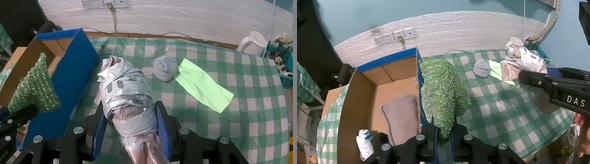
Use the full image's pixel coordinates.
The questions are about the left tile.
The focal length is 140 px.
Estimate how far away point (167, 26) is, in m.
0.84
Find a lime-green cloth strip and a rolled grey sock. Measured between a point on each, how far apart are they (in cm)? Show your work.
Lime-green cloth strip: pixel (202, 84), depth ≈ 30.6 cm
Rolled grey sock: pixel (165, 68), depth ≈ 31.7 cm
Offset across the image ≈ 10.1 cm
Depth offset = 31.7 − 30.6 = 1.1 cm
Total distance = √(offset across the image² + depth offset²) = √(10.1² + 1.1²) = 10.2 cm
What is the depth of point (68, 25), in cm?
109.1
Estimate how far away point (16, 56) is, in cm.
53.1
